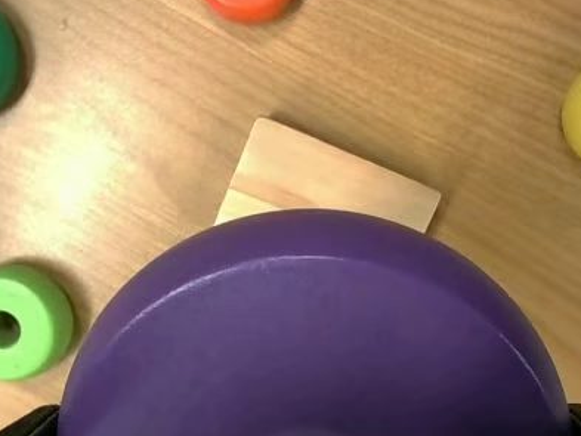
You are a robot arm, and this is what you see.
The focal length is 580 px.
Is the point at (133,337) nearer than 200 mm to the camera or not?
Yes.
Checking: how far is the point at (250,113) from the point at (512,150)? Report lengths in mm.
Going straight from the point at (250,113) to the point at (512,150) covers 118 mm.
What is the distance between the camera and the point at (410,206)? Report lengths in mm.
The point at (410,206) appears at a camera distance of 241 mm.
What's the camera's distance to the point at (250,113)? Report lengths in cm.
From the lens, the point at (250,113) is about 25.7 cm away.
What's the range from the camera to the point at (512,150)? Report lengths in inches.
The point at (512,150) has a depth from the camera of 10.0 in.
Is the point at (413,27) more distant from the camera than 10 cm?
Yes.
